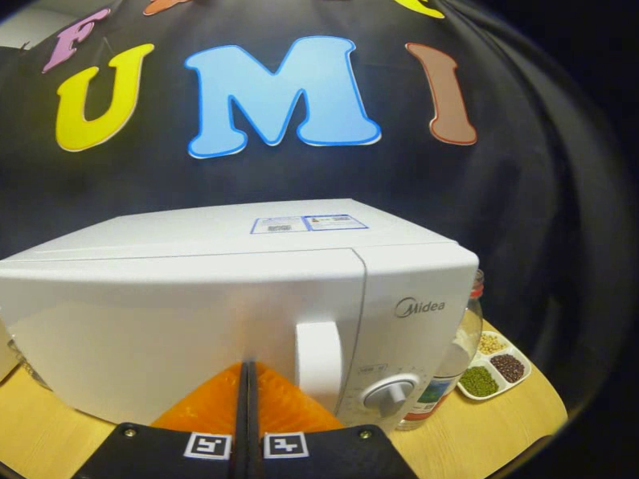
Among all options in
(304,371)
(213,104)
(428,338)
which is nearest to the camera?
(304,371)

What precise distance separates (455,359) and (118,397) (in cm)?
28.2

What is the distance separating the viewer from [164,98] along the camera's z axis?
0.39 m

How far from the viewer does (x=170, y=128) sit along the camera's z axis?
1.352 ft

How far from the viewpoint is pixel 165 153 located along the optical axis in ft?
1.39

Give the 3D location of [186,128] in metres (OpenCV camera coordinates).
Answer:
(-0.236, -0.253, 0.416)

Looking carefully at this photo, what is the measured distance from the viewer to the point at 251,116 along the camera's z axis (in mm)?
417

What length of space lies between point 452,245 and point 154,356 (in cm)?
19.1

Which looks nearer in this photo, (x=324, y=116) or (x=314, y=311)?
(x=314, y=311)

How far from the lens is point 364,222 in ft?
0.68

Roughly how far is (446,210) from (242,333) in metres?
0.49

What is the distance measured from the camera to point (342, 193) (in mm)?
465

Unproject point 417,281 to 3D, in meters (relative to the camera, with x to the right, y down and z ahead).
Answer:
(0.049, 0.022, 0.123)

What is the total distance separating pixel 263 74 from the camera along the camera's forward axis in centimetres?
39.7

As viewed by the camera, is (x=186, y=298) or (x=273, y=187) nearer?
(x=186, y=298)

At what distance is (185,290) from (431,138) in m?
0.52

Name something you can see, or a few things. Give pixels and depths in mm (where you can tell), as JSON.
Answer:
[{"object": "round knob", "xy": [391, 394], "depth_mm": 142}, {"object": "white microwave", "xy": [184, 315], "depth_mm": 109}, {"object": "glass jar", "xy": [457, 355]}, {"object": "round wooden table", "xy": [8, 427]}]

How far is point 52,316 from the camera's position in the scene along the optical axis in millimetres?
97
